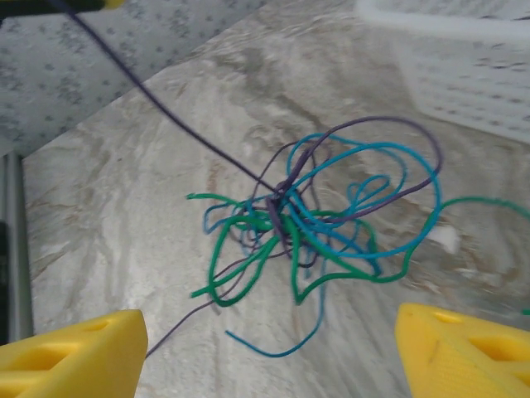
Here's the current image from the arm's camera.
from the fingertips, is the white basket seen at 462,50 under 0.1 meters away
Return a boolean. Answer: false
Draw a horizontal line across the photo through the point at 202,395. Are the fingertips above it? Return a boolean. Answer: true
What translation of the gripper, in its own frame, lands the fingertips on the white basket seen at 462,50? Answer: 0.118 meters to the right; 0.071 meters up; 0.143 meters forward
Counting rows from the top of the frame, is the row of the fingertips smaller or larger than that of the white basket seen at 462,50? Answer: larger
